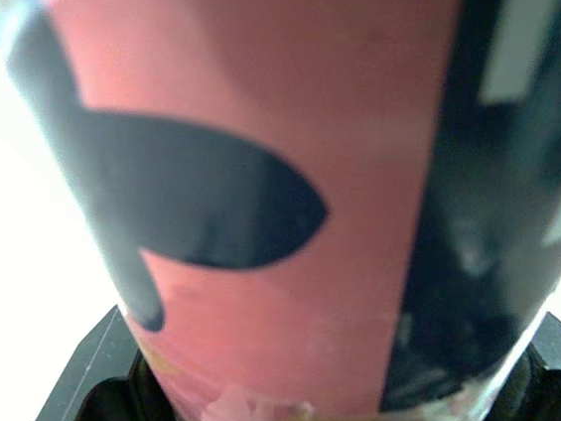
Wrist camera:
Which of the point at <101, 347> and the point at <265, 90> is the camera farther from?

the point at <101, 347>

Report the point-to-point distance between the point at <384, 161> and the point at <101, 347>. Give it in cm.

approx. 5.6 cm

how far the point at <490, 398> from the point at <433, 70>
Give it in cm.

approx. 5.4 cm

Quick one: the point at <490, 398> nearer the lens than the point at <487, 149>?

no

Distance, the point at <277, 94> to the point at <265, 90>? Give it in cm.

approx. 0.1 cm

